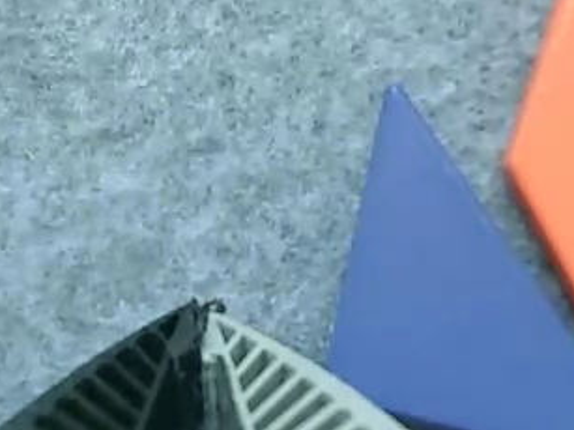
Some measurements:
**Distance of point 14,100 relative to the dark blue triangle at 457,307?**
Around 7.7 centimeters

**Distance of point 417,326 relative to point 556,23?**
Around 4.7 centimeters

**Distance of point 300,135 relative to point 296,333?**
Around 3.1 centimeters

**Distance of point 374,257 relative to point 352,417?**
Around 2.8 centimeters

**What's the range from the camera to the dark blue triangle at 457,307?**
Around 11.9 centimeters

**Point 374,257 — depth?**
Around 12.1 centimeters

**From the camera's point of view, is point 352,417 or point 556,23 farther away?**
Point 556,23

